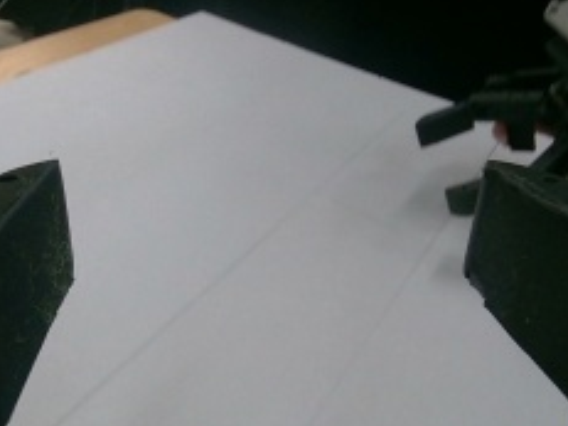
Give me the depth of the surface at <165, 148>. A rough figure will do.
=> It's roughly 42 cm from the lens.
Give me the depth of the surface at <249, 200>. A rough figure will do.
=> It's roughly 39 cm from the lens.
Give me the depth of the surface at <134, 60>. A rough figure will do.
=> It's roughly 55 cm from the lens.
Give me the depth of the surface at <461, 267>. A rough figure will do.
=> It's roughly 37 cm from the lens.
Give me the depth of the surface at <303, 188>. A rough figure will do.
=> It's roughly 41 cm from the lens.
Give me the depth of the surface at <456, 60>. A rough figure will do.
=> It's roughly 126 cm from the lens.
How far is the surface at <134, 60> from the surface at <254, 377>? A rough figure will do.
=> Roughly 39 cm in a straight line.
